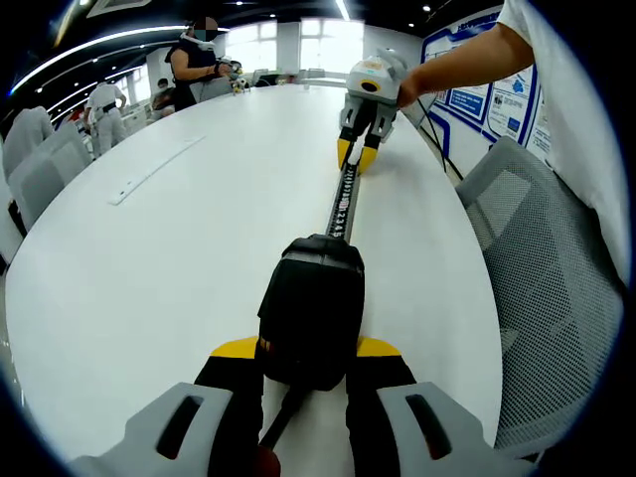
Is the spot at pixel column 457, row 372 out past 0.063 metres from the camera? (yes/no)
yes
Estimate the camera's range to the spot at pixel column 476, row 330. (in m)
0.146 metres
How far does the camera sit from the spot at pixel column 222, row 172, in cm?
30.8 centimetres
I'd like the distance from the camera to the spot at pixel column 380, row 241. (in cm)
21.9 centimetres
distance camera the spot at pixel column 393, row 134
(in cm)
50.4 centimetres
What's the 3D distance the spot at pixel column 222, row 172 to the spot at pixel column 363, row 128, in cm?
24.4 centimetres
